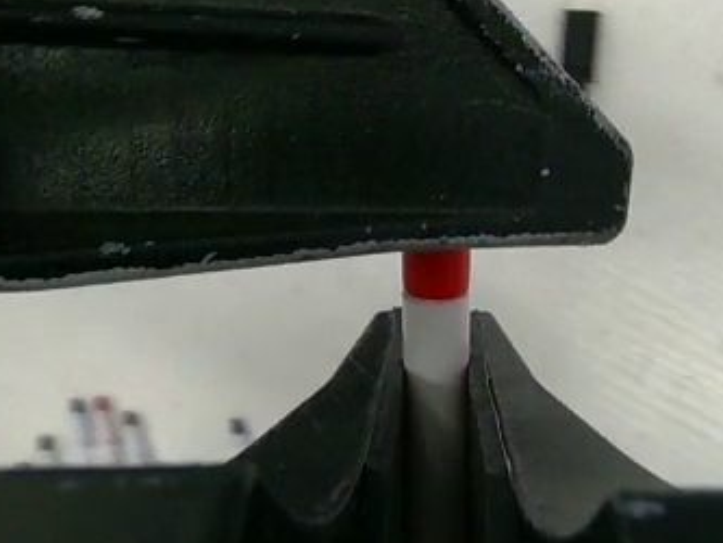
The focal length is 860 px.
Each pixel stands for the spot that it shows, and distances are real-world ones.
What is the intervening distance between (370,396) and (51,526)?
0.243ft

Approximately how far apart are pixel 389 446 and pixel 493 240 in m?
0.027

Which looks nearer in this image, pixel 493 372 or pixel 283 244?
pixel 283 244

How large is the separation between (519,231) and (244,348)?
8.62 inches

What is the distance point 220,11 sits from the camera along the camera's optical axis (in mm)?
87

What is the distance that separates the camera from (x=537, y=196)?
10.0 centimetres

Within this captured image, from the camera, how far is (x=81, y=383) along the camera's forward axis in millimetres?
322

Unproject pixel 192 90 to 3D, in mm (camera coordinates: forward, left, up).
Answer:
(89, 17, 19)

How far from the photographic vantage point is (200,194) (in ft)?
0.301

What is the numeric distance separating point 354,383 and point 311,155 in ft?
0.112

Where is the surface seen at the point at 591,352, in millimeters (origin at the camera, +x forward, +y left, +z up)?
(277, -75, -27)

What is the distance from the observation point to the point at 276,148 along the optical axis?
9.3 centimetres

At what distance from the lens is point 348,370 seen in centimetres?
11.9

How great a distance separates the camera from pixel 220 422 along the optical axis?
30.6cm

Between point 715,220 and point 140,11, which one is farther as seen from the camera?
point 715,220

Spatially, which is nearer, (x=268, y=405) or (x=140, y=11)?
(x=140, y=11)

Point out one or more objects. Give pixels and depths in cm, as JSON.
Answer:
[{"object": "single black cap", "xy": [582, 42], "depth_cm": 28.7}]

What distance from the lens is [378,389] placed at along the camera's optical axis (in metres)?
0.110
